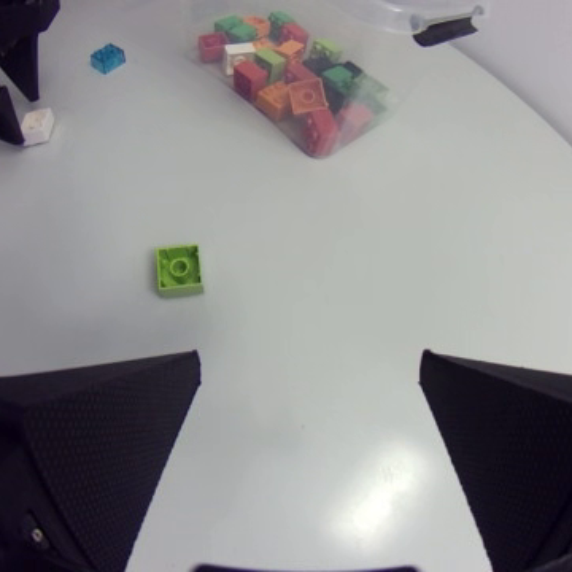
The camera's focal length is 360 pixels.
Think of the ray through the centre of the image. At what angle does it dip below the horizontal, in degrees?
68
